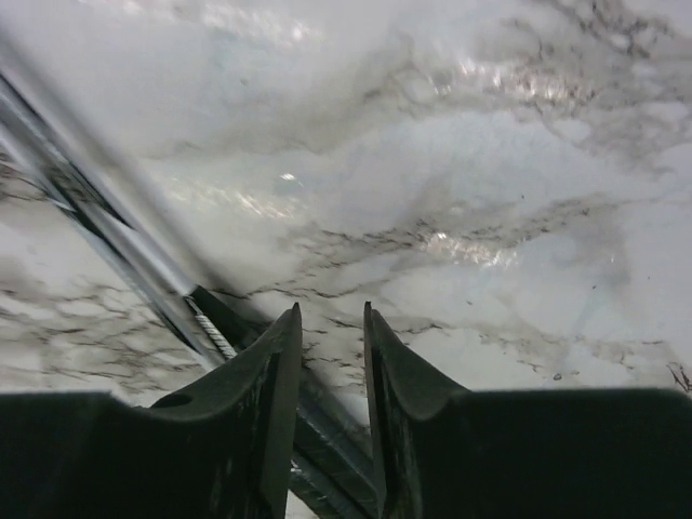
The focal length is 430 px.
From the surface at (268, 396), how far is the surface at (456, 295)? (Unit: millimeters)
Just about 115 millimeters.
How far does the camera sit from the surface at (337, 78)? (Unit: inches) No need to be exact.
Approximately 6 inches.
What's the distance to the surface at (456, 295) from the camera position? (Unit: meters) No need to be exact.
About 0.18 meters from the camera.
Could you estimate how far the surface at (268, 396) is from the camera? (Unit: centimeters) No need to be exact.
The depth is 9 centimeters.
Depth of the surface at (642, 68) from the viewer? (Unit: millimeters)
Depth: 137 millimeters.
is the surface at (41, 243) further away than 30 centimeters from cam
No
